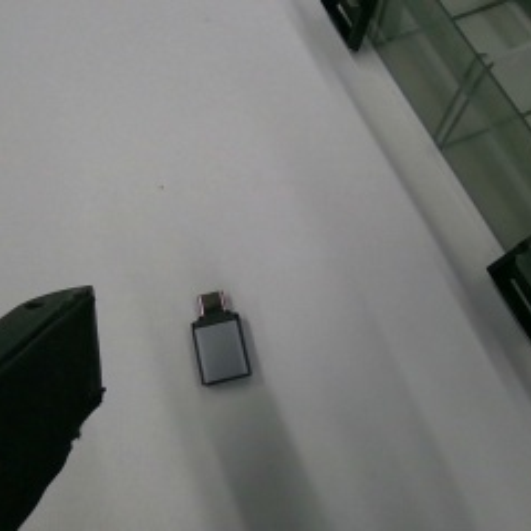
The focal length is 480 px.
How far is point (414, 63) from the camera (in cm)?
15.7
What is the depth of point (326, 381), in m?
0.141
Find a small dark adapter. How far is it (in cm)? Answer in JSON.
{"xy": [215, 328], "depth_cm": 13.9}
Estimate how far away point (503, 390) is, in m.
0.141
